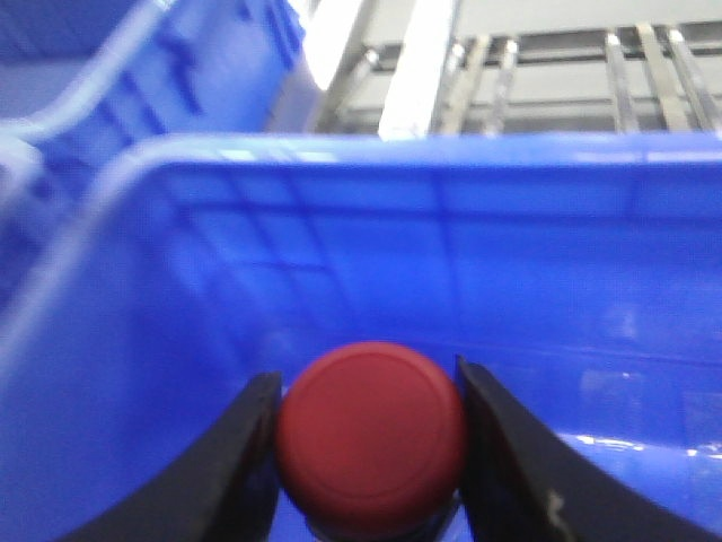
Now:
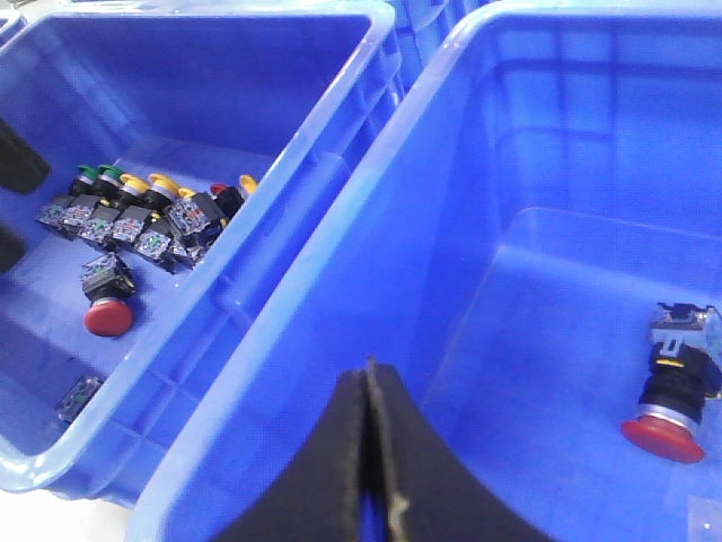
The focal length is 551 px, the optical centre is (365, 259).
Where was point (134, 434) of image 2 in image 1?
out of view
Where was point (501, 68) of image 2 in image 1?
[183, 212]
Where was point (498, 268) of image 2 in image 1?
hidden
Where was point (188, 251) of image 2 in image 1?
out of view
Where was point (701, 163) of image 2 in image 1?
[420, 286]
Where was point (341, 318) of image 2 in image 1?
out of view
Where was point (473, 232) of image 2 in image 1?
[202, 393]
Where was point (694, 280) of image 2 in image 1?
hidden
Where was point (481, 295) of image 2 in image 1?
hidden
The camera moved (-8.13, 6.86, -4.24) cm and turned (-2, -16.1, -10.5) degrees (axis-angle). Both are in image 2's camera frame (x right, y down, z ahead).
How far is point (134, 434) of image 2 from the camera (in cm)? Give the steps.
In image 1: out of view, so can't triangulate
Depth by eye ≈ 24.8 cm
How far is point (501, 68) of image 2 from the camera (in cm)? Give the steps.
In image 1: (183, 212)
Lens distortion: small
Corrected for the turn = (183, 212) rotated by (2, 16.1, 10.5) degrees = (355, 178)
Parallax in x = 355 - 501 = -146 px
Pixels from centre = 355 - 365 = -10 px
Depth = (focal length · move right - pixels from centre · move ahead) / parallax = (551 · (-8.13) - (-10) · (-4.24)) / (-146) = (-4479.63 - 42.4) / (-146) = -4522.03 / (-146) = 31.0 cm
